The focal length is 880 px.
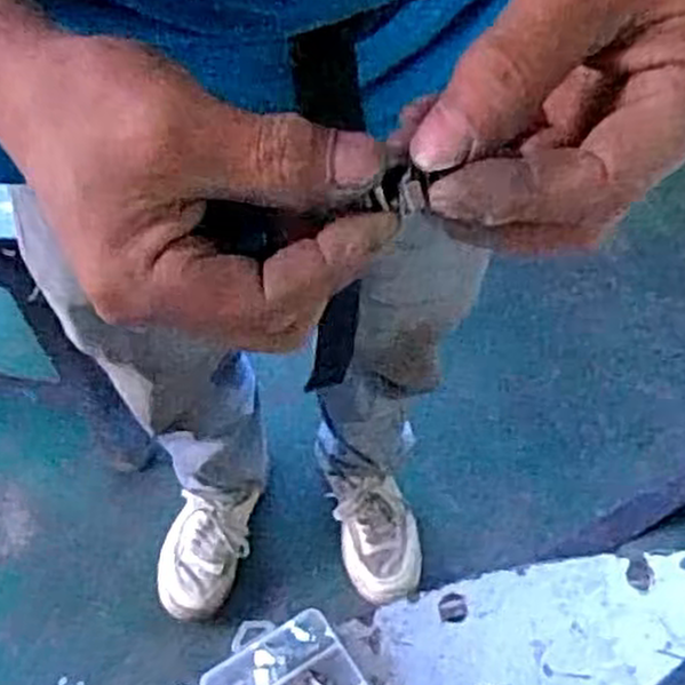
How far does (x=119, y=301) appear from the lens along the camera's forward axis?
256 mm

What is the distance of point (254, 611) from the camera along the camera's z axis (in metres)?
1.18

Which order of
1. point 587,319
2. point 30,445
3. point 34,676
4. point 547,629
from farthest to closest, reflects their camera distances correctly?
point 587,319 → point 30,445 → point 34,676 → point 547,629

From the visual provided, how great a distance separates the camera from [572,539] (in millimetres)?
1300

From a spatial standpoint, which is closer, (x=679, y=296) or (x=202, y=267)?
(x=202, y=267)

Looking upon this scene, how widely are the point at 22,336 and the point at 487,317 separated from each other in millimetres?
691

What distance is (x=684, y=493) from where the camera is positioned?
1348 mm

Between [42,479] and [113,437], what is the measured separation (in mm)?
124

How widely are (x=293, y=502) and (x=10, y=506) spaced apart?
1.357 feet

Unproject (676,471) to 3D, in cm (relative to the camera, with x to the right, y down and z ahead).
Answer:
(48.3, 19.6, 135.6)

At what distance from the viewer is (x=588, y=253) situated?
1.44 m

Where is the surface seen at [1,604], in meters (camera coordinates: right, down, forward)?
(-0.481, 0.368, 1.154)

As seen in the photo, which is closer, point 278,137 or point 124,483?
point 278,137

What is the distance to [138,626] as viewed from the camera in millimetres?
1162

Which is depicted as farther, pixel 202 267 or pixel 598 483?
pixel 598 483

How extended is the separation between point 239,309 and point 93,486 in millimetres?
1039

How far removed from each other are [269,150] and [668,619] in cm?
57.0

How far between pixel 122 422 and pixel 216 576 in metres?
0.27

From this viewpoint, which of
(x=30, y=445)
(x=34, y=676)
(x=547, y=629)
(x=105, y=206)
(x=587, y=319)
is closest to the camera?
(x=105, y=206)

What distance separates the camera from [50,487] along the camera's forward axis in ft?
4.02

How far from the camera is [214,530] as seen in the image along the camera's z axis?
113.2cm

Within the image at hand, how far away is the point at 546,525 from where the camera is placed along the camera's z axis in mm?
1302

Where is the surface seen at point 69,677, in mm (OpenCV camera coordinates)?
(-376, 461, 1126)
